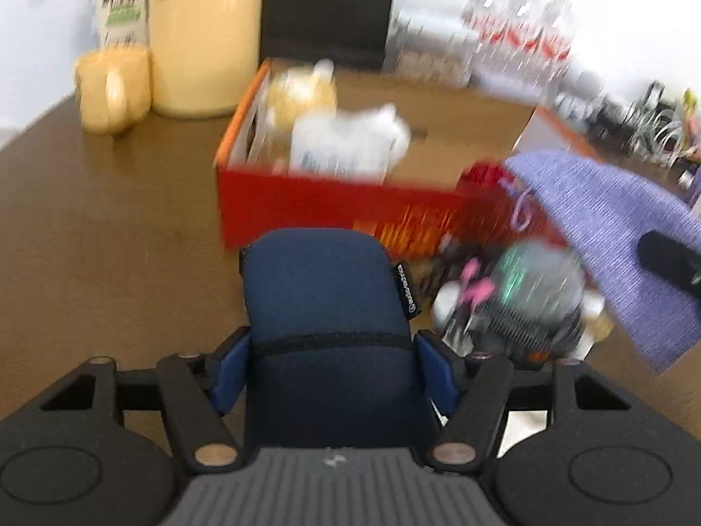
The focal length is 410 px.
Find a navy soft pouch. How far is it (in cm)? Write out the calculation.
Pixel: (323, 292)
Opposite edges: (250, 341), (410, 336)
Size in the image = √((410 - 250)² + (341 - 336)²) = 160 px
Real size ≈ 5.7 cm
Distance = focal length × real size / size in the image = 410 × 5.7 / 160 = 14.6 cm
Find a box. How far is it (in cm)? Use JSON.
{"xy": [312, 199], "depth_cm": 25.3}
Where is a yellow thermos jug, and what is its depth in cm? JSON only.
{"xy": [206, 8], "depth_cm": 38.0}
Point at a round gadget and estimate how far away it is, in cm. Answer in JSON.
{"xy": [531, 297], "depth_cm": 22.6}
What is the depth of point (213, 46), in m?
0.410
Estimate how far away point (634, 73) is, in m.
0.606
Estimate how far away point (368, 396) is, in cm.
12.3
